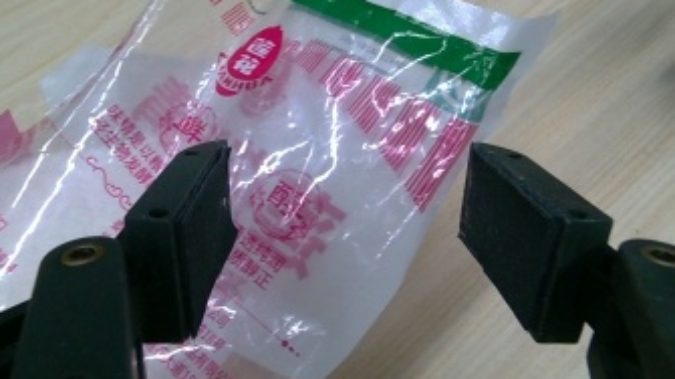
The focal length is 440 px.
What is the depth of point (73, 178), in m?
0.124
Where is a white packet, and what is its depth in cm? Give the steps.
Location: (343, 85)
Opposite edges: (115, 50), (370, 325)
Span in the image = √((370 - 115)² + (325 - 50)²) = 375 px
Real span ≈ 10.7 cm
Distance from the camera = focal length × real span / span in the image = 440 × 10.7 / 375 = 12.6 cm
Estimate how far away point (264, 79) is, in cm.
13.9
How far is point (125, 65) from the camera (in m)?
0.131
